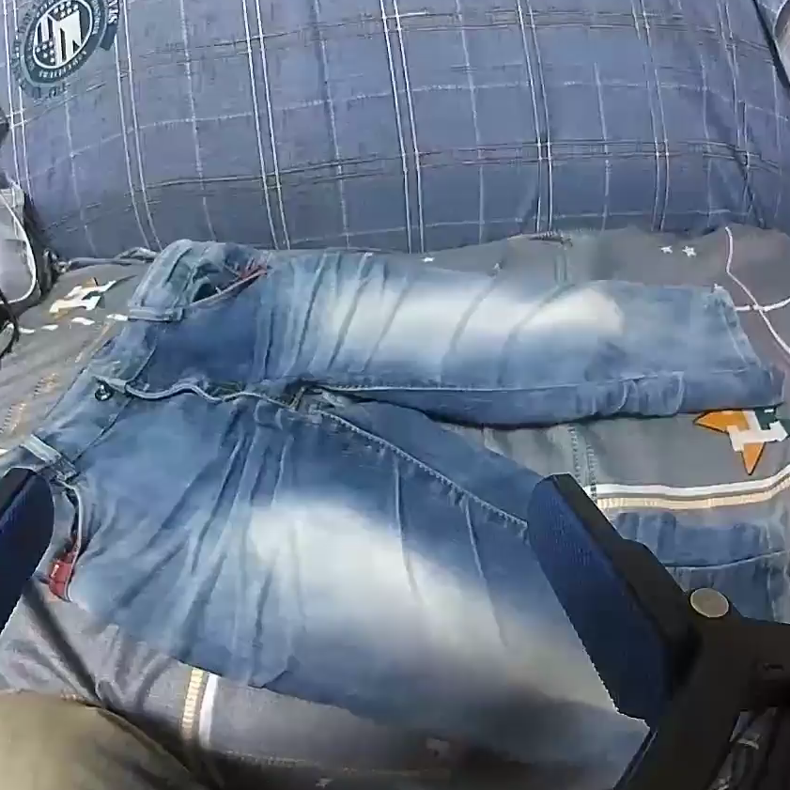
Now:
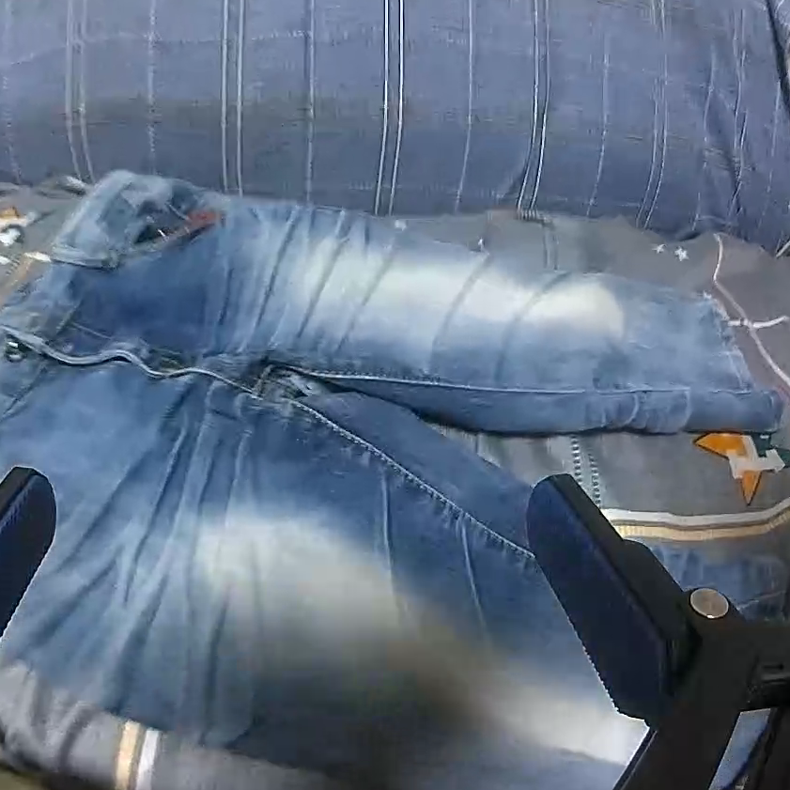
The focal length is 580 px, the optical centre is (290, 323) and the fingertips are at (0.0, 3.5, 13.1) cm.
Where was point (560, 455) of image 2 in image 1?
[560, 442]
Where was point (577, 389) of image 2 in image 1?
[570, 383]
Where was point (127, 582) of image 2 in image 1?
[194, 557]
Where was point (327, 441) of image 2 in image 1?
[352, 441]
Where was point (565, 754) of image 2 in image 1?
[563, 701]
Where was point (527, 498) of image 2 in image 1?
[529, 488]
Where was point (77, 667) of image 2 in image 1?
[154, 625]
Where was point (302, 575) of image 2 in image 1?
[331, 547]
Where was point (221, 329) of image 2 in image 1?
[267, 364]
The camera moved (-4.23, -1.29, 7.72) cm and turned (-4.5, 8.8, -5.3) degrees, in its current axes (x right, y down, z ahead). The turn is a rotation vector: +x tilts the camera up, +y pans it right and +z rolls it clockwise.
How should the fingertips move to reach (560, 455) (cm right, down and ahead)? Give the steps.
Same point in image 1: (560, 442)
Lens distortion: large, but it mostly cancels out here
Corrected for the turn = (560, 442) rotated by (4.5, -8.8, 5.3) degrees = (446, 409)
Shift in x = 446 - 560 = -114 px
Pixels from centre = 446 - 290 = 156 px
Depth = (focal length * move right - pixels from centre * move ahead) / shift = (580 * (-4.23) - 156 * 7.72) / (-114) = (-2453.4 - 1204.32) / (-114) = -3657.72 / (-114) = 32.1 cm
Right of the camera ≈ 16.5 cm
Down from the camera ≈ 8.1 cm
Offset = (right, down, depth) - fingertips = (16.5, 8.1, 32.1) - (0.0, 3.5, 13.1) = (16.5, 4.6, 19.0) cm
Between the fingers? no
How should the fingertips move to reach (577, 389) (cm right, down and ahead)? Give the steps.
Same point in image 1: (570, 383)
Lens distortion: large, but it mostly cancels out here
Corrected for the turn = (570, 383) rotated by (4.5, -8.8, 5.3) degrees = (462, 355)
Shift in x = 462 - 577 = -115 px
Pixels from centre = 462 - 290 = 172 px
Depth = (focal length * move right - pixels from centre * move ahead) / shift = (580 * (-4.23) - 172 * 7.72) / (-115) = (-2453.4 - 1327.84) / (-115) = -3781.24 / (-115) = 32.9 cm
Right of the camera ≈ 17.9 cm
Down from the camera ≈ 4.1 cm
Offset = (right, down, depth) - fingertips = (17.9, 4.1, 32.9) - (0.0, 3.5, 13.1) = (17.9, 0.6, 19.8) cm
Between the fingers? no
